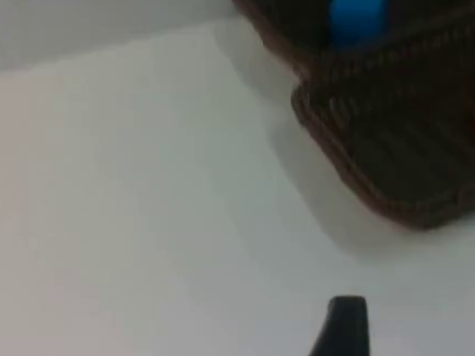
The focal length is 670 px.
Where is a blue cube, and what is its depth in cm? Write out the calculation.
Position in the image: (358, 8)
Edges: (330, 13), (386, 13)
Span in pixels = 386 - 330 = 56 px
True span ≈ 5.6 cm
Depth = focal length · true span / span in pixels = 670 · 5.6 / 56 = 67.0 cm
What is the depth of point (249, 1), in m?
0.683
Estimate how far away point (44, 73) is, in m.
0.730
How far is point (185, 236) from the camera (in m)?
0.548
